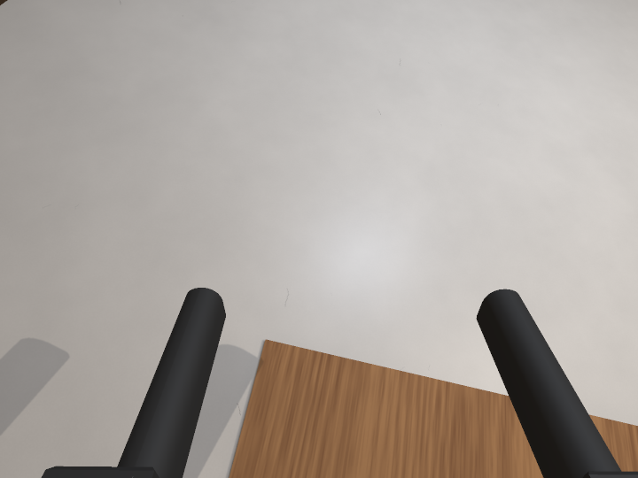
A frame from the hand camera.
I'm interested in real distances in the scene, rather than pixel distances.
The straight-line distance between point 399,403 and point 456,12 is 14.5 in.
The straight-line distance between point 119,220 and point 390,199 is 7.1 in.
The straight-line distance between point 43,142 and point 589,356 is 15.0 in.
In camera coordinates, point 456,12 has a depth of 14.4 in.
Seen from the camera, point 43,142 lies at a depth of 9.6 in.
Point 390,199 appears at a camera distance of 10.3 in.
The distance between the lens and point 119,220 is 9.0 in.
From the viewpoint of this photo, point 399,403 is 8.0 in away.
